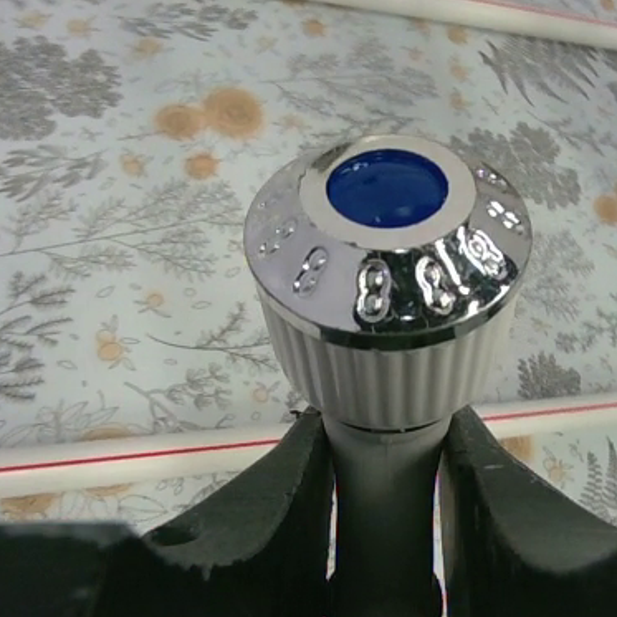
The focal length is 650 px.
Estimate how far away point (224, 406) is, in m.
0.40
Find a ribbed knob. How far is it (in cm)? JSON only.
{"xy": [386, 243], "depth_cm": 7.7}
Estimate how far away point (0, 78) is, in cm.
42.3
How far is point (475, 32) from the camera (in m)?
0.61
